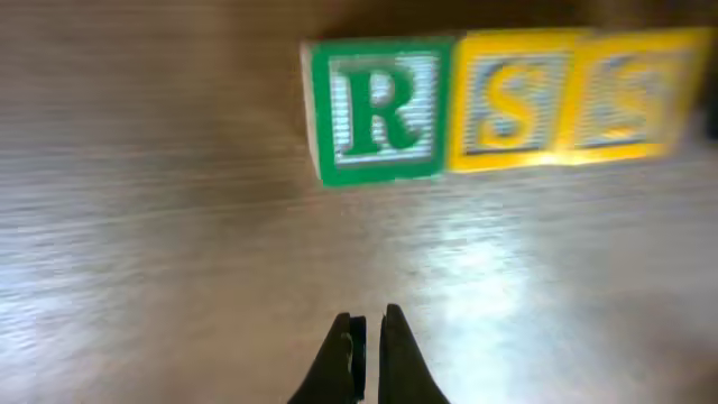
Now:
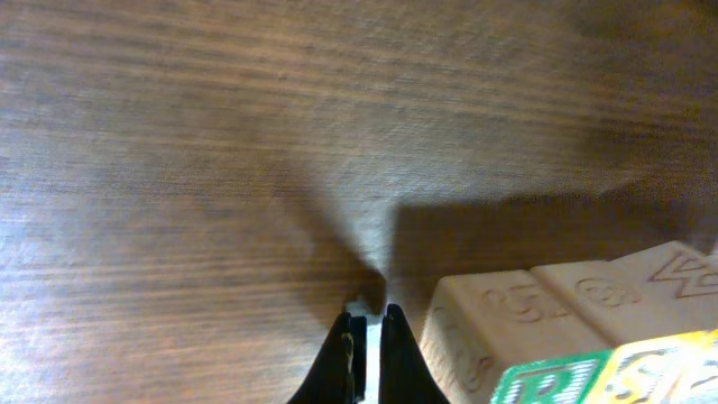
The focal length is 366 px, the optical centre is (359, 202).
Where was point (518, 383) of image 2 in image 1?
[341, 80]
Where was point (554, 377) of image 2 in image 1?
[384, 79]
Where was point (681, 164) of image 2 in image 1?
out of view
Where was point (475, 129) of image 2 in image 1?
out of view
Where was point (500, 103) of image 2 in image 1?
out of view
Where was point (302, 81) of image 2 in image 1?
out of view
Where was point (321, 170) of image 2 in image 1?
out of view
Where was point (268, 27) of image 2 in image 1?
out of view
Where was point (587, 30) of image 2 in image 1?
out of view
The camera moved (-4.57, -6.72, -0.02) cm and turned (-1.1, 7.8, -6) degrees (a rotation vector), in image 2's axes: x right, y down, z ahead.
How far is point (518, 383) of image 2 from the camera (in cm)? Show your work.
Match in image 1: (341, 80)
Lens distortion: small
Corrected for the turn = (341, 80) rotated by (1.1, -7.8, 6) degrees = (304, 67)
Shift in y = 67 - 383 = -316 px
Pixels from centre = 67 - 202 = -135 px
Depth = (focal length * move down - pixels from centre * move ahead) / shift = (366 * (-6.72) - (-135) * (-0.02)) / (-316) = (-2459.52 - 2.7) / (-316) = -2462.22 / (-316) = 7.8 cm
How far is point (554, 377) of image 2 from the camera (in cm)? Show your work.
Match in image 1: (384, 79)
Lens distortion: small
Corrected for the turn = (384, 79) rotated by (1.1, -7.8, 6) degrees = (347, 72)
Shift in y = 72 - 377 = -305 px
Pixels from centre = 72 - 202 = -130 px
Depth = (focal length * move down - pixels from centre * move ahead) / shift = (366 * (-6.72) - (-130) * (-0.02)) / (-305) = (-2459.52 - 2.6) / (-305) = -2462.12 / (-305) = 8.1 cm
